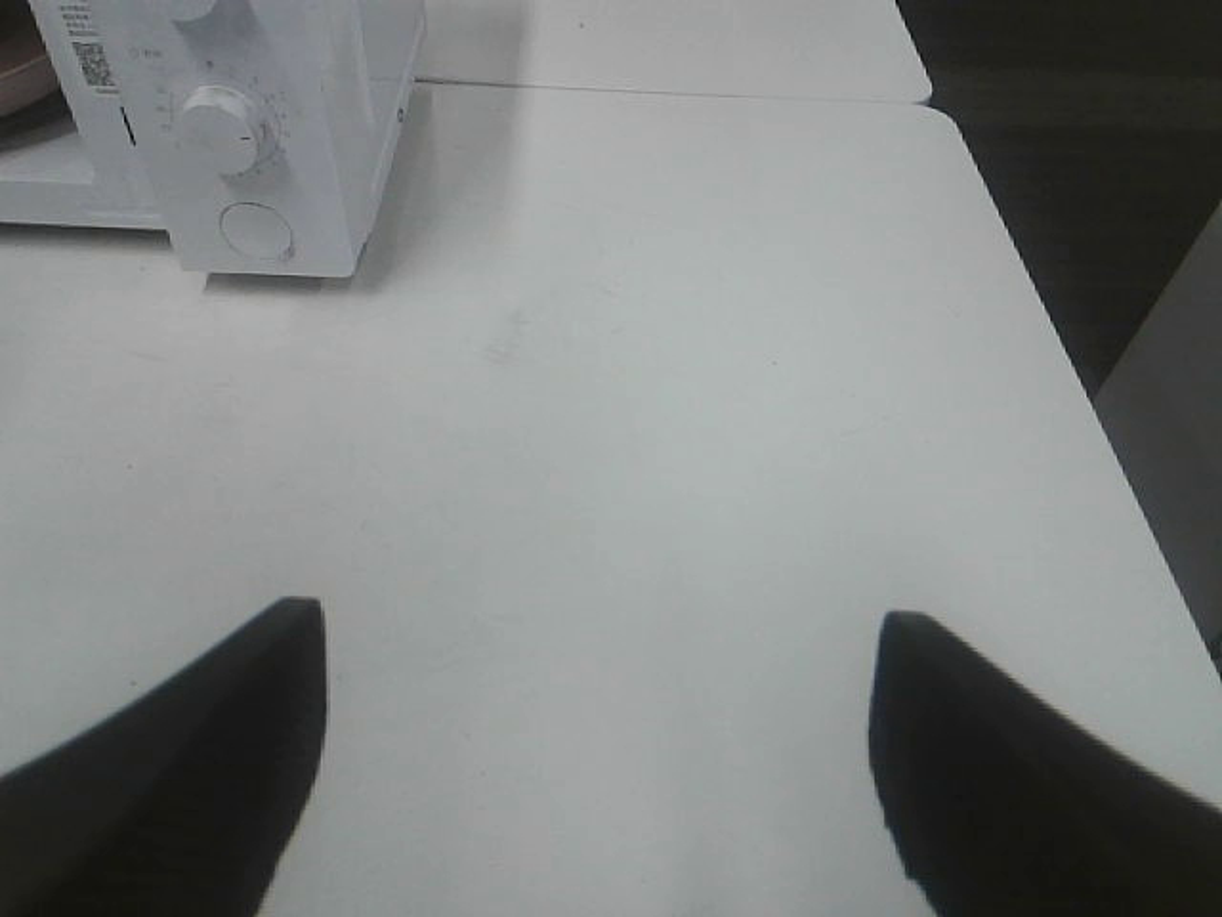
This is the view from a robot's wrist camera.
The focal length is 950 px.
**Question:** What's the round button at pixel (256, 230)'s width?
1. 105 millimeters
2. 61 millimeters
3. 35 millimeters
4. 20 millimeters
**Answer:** 3

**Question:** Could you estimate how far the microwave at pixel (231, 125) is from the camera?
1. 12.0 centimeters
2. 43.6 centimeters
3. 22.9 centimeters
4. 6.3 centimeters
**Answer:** 2

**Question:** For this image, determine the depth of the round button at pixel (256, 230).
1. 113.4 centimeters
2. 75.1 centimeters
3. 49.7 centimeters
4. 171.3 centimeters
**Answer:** 3

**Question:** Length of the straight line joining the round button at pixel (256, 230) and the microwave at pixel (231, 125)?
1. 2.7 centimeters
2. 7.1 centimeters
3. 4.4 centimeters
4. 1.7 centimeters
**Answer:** 2

